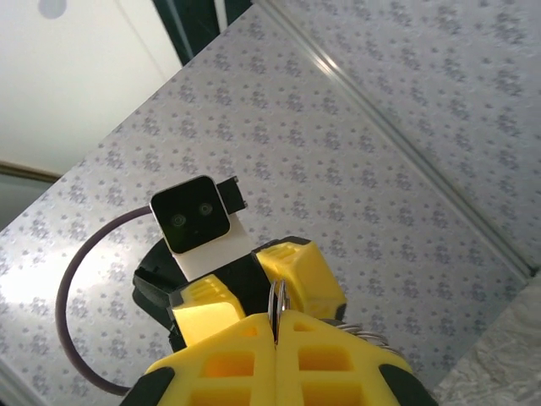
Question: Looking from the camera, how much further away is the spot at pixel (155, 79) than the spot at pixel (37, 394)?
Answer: roughly 83 inches

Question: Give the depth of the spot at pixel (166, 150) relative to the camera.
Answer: roughly 31 inches

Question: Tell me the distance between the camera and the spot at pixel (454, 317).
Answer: roughly 31 inches

